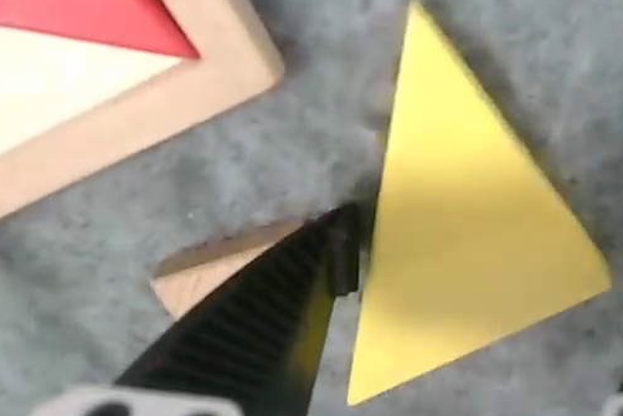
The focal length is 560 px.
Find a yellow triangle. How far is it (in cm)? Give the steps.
Pixel: (480, 251)
Endpoints: (377, 203), (587, 236)
Size in the image = √((587 − 377)² + (236 − 203)²) = 213 px
Real size ≈ 4.2 cm
Depth = focal length × real size / size in the image = 560 × 4.2 / 213 = 11.0 cm
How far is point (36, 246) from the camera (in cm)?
12.3
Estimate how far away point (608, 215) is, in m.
0.114
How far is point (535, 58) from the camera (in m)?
0.100
